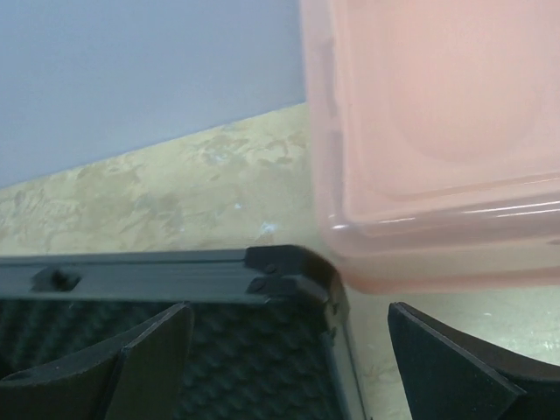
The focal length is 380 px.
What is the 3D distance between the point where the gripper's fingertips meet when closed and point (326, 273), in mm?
54

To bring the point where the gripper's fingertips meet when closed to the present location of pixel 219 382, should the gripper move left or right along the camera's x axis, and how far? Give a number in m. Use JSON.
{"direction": "left", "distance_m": 0.048}

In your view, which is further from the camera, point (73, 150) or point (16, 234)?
point (16, 234)

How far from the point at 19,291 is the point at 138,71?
236 mm

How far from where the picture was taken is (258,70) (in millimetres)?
389

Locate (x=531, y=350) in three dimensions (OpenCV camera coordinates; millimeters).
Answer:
(207, 115, 299)

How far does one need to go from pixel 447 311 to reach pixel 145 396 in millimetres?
299

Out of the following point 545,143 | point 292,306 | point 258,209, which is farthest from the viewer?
point 258,209

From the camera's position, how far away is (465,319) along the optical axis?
322 mm

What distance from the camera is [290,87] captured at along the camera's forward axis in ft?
1.36

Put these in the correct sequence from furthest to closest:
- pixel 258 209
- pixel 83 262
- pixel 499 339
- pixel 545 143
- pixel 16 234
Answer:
pixel 16 234 → pixel 258 209 → pixel 499 339 → pixel 83 262 → pixel 545 143

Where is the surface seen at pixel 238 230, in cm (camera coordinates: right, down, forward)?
(-4.6, 2.3, 43.1)

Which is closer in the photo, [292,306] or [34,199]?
[292,306]

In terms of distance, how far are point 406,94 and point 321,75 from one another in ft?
0.15

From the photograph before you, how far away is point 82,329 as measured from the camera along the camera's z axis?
28.4 centimetres

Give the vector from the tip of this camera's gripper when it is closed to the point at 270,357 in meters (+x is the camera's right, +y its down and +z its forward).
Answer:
(-0.010, 0.056, 0.095)

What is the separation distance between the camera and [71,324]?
0.28 metres

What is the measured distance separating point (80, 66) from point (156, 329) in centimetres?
35.5

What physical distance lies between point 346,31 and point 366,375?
0.949ft

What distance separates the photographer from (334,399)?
232mm

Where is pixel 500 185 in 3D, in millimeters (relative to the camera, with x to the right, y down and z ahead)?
(88, -10, 147)

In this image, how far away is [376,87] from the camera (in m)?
0.18

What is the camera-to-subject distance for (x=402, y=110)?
17.0cm

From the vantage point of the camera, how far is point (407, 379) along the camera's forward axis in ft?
0.40

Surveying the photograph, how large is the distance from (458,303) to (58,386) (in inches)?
13.16

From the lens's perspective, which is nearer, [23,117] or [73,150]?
[23,117]

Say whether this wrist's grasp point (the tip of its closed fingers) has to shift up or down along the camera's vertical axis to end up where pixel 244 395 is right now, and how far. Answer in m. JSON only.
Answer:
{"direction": "down", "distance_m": 0.096}
